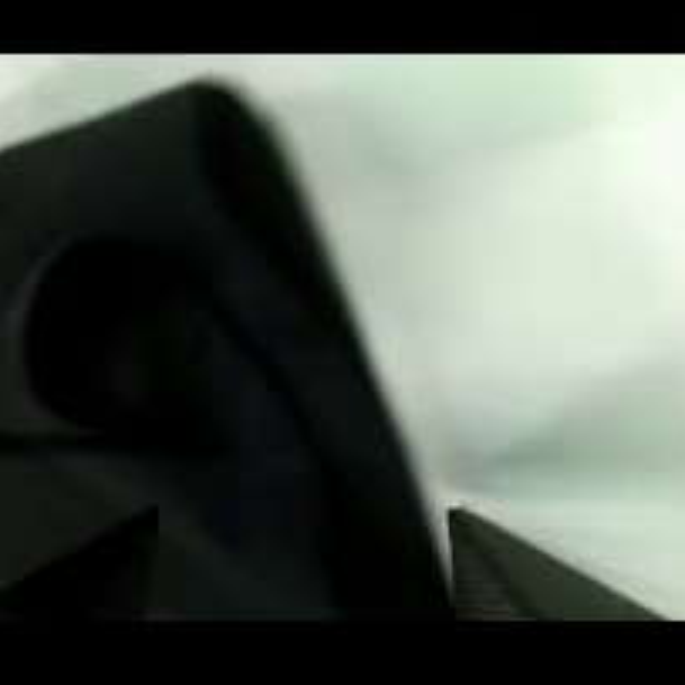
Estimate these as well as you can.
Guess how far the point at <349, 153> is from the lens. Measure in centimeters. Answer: 15.8cm
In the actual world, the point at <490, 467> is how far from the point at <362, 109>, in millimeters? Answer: 87mm
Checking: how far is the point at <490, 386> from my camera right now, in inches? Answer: 6.7in
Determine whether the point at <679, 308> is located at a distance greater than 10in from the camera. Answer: no
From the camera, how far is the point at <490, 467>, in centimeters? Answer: 18.5cm
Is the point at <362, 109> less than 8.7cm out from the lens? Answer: no
